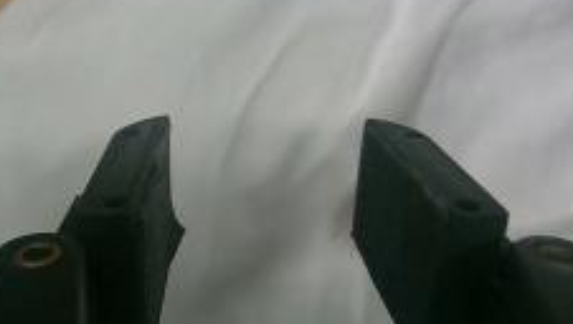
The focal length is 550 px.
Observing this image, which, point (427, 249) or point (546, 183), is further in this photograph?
point (546, 183)

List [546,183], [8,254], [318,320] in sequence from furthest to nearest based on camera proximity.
[546,183] → [318,320] → [8,254]

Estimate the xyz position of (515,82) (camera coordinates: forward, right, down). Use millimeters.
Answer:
(191, 74, -26)

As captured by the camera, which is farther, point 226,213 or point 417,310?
point 226,213

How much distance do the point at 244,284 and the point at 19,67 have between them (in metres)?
0.100

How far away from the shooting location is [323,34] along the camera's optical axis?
0.613 ft

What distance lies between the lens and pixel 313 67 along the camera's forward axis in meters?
0.181

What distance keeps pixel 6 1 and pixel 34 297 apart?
15.3 cm

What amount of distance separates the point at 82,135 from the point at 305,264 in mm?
76

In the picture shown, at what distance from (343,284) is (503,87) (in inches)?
3.45

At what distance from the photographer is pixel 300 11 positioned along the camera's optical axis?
0.190m

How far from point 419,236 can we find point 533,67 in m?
0.134

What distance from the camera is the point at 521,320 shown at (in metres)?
0.070

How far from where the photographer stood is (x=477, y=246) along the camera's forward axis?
0.257 feet

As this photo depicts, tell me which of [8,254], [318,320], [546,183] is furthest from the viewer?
[546,183]

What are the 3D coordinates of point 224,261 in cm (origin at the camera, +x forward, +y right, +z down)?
(15.2, -1.8, 2.8)

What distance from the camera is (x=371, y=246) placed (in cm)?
10.1

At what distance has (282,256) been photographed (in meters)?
0.155

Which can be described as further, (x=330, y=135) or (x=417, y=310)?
(x=330, y=135)

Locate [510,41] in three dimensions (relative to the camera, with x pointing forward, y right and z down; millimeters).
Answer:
(198, 76, -41)

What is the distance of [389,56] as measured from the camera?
0.613ft

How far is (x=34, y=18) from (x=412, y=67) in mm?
128

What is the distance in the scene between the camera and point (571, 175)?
180 millimetres
